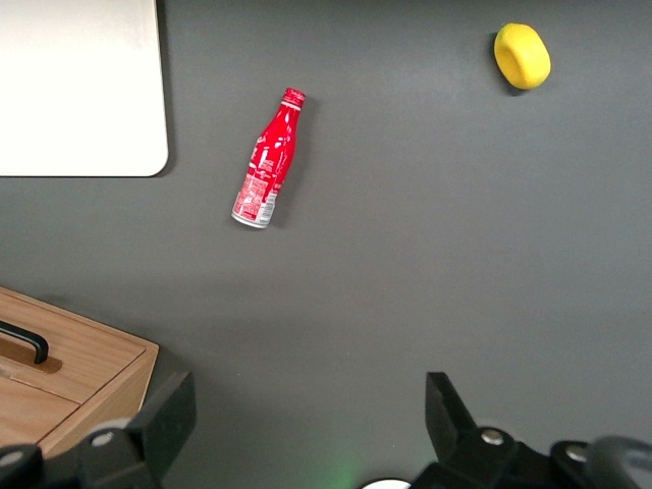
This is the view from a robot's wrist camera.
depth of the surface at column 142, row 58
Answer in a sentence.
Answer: The surface at column 142, row 58 sits 535 millimeters from the camera.
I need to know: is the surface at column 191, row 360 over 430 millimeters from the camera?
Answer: Yep
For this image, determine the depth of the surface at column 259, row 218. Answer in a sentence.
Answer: Looking through the camera, the surface at column 259, row 218 is about 541 millimeters away.
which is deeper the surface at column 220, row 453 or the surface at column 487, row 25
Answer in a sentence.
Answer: Depth comparison of the surface at column 220, row 453 and the surface at column 487, row 25: the farther is the surface at column 220, row 453.
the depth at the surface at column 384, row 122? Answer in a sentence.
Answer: Seen from the camera, the surface at column 384, row 122 lies at a depth of 545 millimeters.
